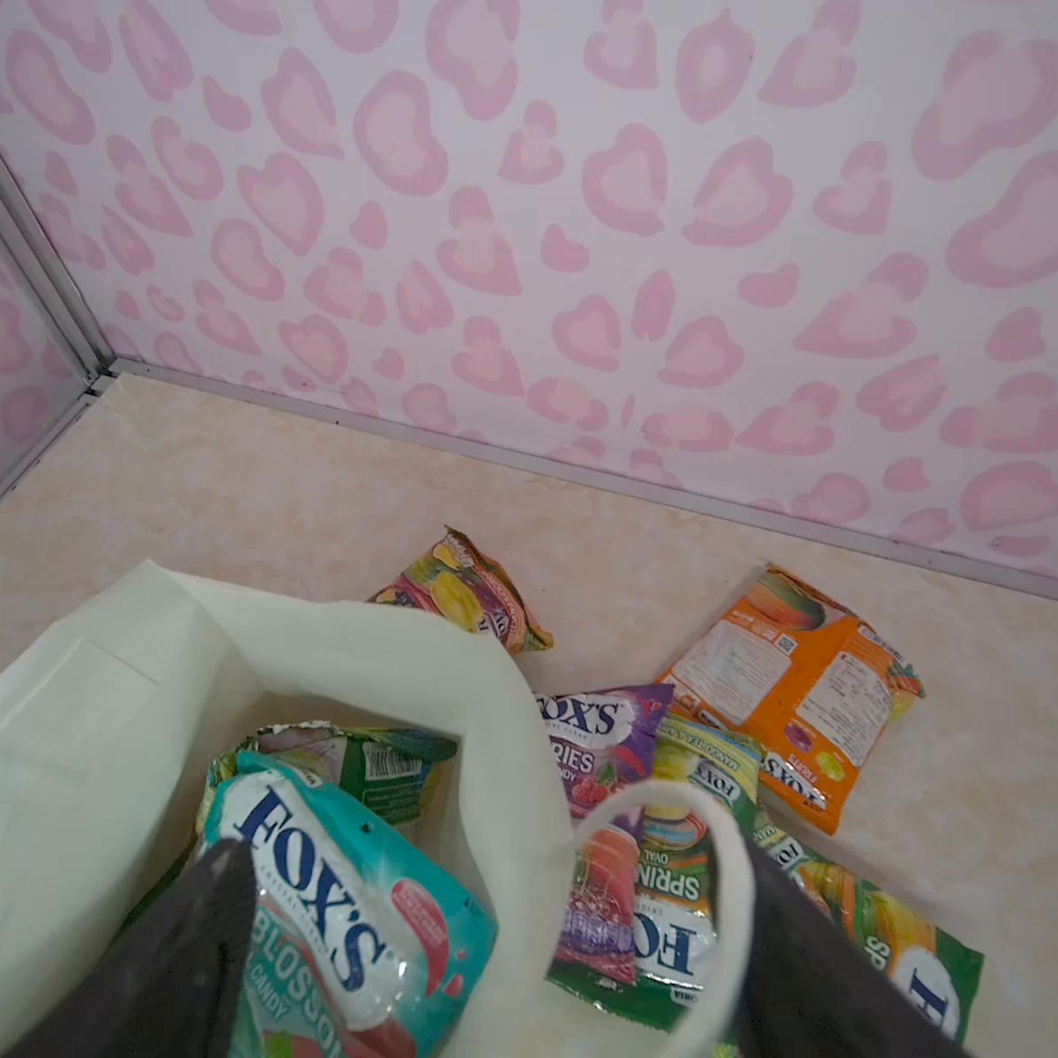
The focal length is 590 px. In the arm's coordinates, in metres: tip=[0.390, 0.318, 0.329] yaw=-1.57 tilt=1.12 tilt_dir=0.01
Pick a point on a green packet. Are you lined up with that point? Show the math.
Green packet: pixel (925, 960)
Where the gripper would land if lowered straight down: (493, 982)
Offset right in the image: about 0.239 m
Offset up in the image: about 0.010 m
Image right, in the arm's axes = (cos(yaw), sin(yaw)) = (cos(-1.57), sin(-1.57)) = (0.001, -1.000)
Image up, in the arm's axes = (-sin(yaw), cos(yaw)) = (1.000, 0.001)
Move = offset right * image right + offset up * image up = 0.239 * (0.001, -1.000) + 0.010 * (1.000, 0.001) = (0.010, -0.239) m
New position = tip + move = (0.390, 0.318) + (0.010, -0.239) = (0.400, 0.079) m
Distance to move = sqrt(0.010^2 + (-0.239)^2) = 0.239 m
Lined up (within 0.02 m)? 0.239 >= 0.02, so no
